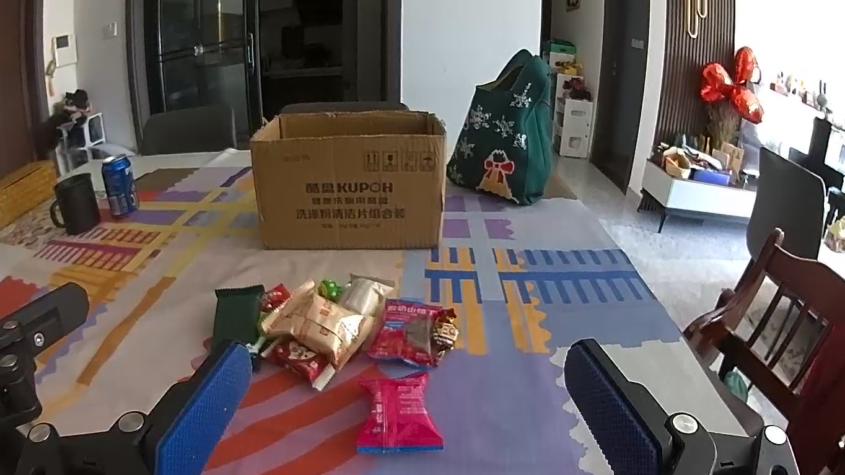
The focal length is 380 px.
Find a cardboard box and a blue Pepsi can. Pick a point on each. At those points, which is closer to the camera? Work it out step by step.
Cardboard box: at (339, 179), depth ≈ 43.3 cm
Blue Pepsi can: at (118, 176), depth ≈ 53.6 cm
Comparison: 43.3 < 53.6
Answer: cardboard box
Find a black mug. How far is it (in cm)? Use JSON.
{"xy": [80, 221], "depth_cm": 50.4}
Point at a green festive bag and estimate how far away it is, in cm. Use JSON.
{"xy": [500, 156], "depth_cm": 58.8}
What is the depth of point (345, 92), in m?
1.854
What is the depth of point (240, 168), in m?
0.808
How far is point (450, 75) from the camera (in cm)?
153.1
